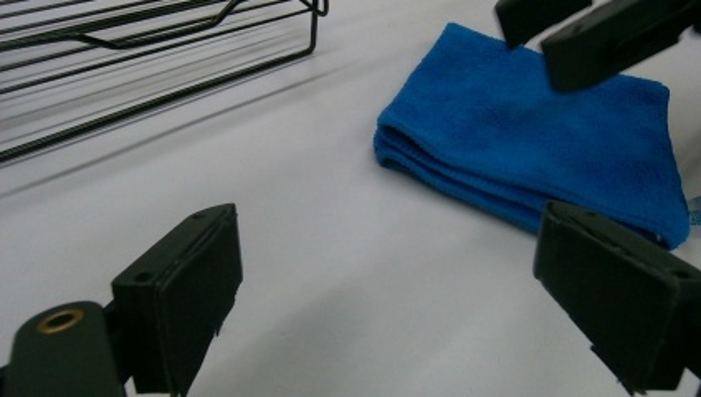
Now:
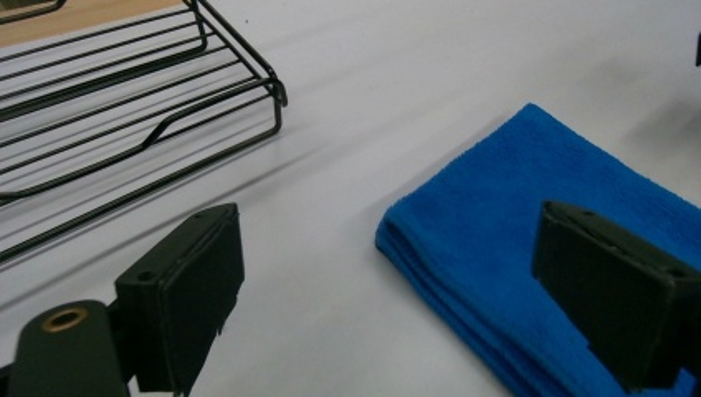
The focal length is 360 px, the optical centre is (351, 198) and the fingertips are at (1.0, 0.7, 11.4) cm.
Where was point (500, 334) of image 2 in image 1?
[513, 187]
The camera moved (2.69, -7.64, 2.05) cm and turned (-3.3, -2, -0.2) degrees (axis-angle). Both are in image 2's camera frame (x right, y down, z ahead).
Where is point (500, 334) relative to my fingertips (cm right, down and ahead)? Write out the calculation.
Same point in image 1: (513, 187)
Lens distortion: small
With the camera's turn undone = (513, 187) rotated by (3.3, 2, 0.2) degrees = (529, 166)
Shift in y = 166 − 334 = -168 px
Pixels from centre = 166 − 198 = -32 px
Depth = (focal length × move down − pixels from centre × move ahead) ÷ shift = (360 × (-7.64) − (-32) × 2.05) ÷ (-168) = (-2750.4 − (-65.6)) ÷ (-168) = -2684.8 ÷ (-168) = 16.0 cm
Right of the camera = (x − centre x) × depth ÷ focal length = (500 − 351) × 16.0 ÷ 360 = 6.6 cm
Down from the camera = (y − centre y) × depth ÷ focal length = (334 − 198) × 16.0 ÷ 360 = 6.0 cm
Offset = (right, down, depth) − fingertips = (6.6, 6.0, 16.0) − (1.0, 0.7, 11.4) = (5.6, 5.3, 4.6) cm
Is that point where the fingertips would close? no
